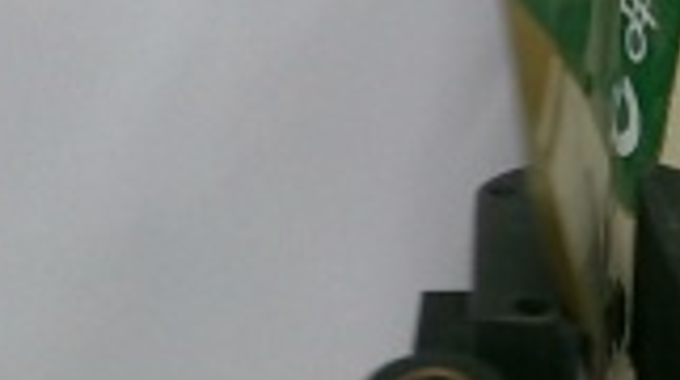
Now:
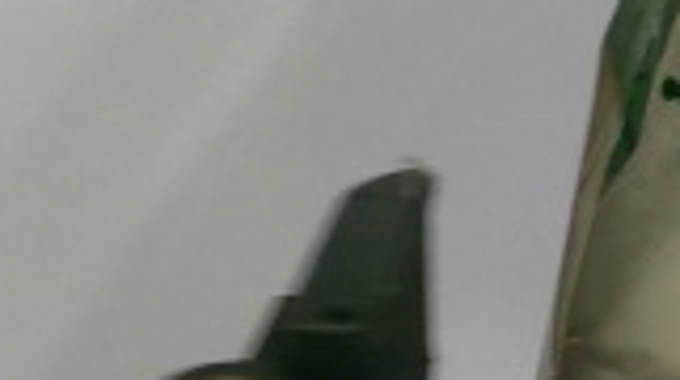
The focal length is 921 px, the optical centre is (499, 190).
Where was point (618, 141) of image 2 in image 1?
moved
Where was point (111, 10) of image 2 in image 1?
out of view
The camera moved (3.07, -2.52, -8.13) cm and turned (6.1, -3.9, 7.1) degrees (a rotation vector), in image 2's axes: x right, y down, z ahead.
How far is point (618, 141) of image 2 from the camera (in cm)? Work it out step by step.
Match in image 1: it moved, so can't triangulate
Depth by eye ≈ 12.6 cm
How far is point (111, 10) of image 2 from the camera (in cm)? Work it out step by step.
Match in image 1: out of view, so can't triangulate
Depth by eye ≈ 25.3 cm
